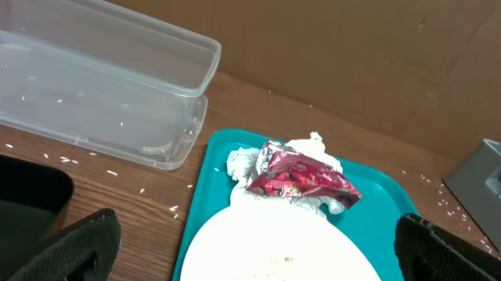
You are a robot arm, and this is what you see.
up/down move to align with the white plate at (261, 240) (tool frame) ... Down: 0.152 m
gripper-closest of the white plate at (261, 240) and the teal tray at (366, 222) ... The white plate
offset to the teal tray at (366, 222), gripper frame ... Right: 0.135 m; down: 0.201 m; forward: 0.200 m
